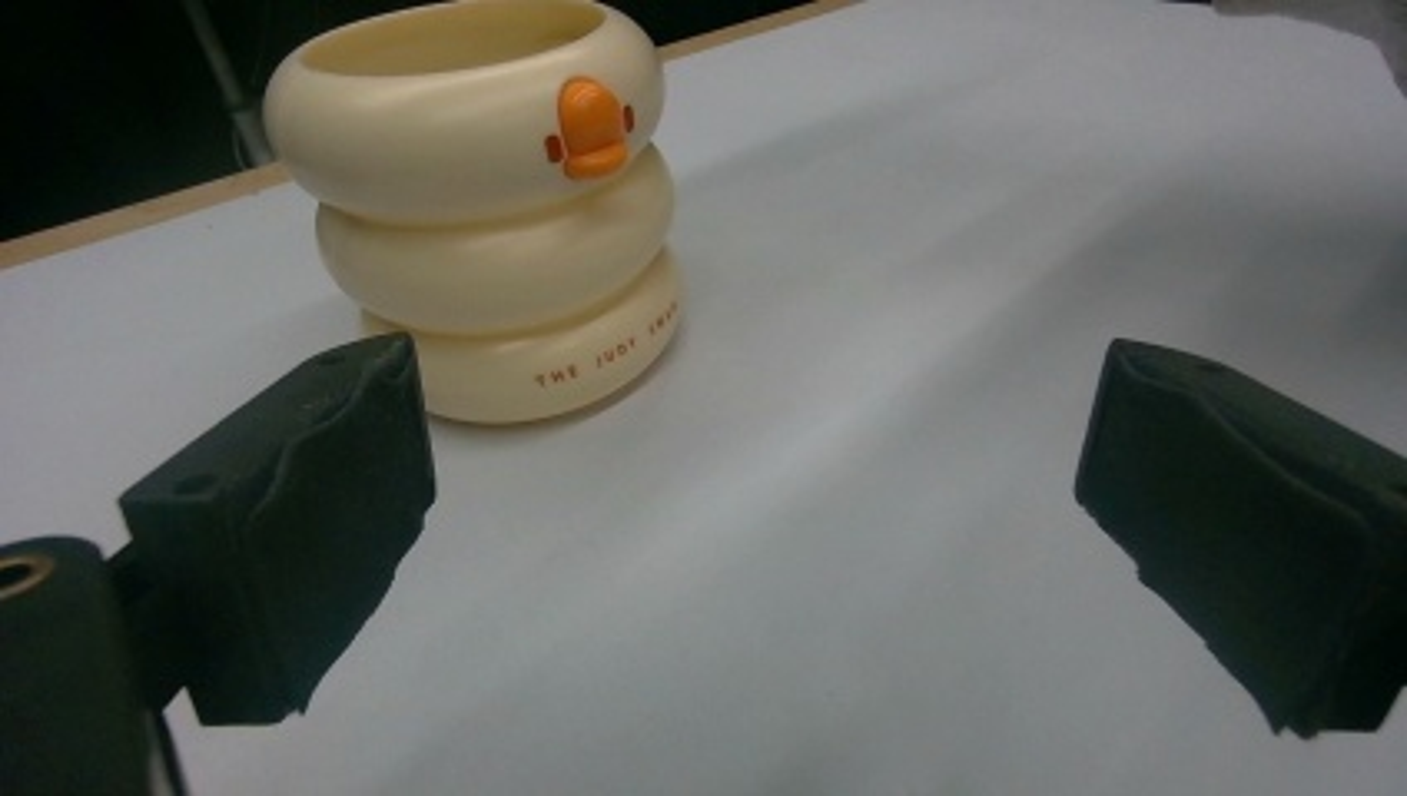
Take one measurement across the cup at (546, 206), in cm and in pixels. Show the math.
Physical size ≈ 9.6 cm
Opposite edges: (316, 227), (673, 196)
Apparent size = √((673 − 316)² + (227 − 196)²) = 358 px
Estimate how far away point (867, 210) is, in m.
0.323
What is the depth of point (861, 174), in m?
0.355
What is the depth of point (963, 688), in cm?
14.7
